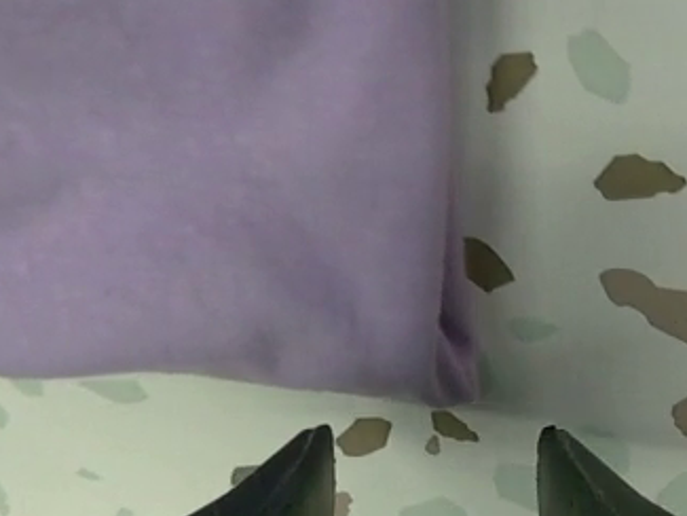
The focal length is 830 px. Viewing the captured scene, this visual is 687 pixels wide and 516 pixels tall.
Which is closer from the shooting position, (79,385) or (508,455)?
(508,455)

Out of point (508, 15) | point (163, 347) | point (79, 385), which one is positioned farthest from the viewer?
point (79, 385)

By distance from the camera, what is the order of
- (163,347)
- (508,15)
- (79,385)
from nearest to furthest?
(508,15), (163,347), (79,385)

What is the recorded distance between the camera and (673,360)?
138 mm

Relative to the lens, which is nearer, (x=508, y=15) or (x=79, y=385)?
(x=508, y=15)

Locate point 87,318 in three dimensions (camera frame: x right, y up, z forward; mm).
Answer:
(-46, -11, 156)

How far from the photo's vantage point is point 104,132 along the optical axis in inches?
5.52

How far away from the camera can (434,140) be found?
121 millimetres

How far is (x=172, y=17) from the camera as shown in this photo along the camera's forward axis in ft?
0.413

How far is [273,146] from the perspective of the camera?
13.0 centimetres

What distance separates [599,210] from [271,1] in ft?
0.191

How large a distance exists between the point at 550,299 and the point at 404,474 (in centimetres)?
5.3

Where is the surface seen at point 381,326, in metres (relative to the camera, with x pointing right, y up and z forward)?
(0.006, -0.011, 0.134)

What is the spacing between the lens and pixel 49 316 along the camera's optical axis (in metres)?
0.158

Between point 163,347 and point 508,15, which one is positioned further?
point 163,347

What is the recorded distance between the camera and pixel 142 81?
0.438 ft

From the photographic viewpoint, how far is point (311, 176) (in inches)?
5.07

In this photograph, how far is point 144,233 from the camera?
147 millimetres

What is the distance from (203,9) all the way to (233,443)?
0.093 metres

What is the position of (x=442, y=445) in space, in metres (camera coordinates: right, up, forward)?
(0.020, -0.037, 0.162)

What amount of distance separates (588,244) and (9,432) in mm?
140

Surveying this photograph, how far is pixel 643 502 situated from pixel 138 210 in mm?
94

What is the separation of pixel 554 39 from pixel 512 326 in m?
0.050
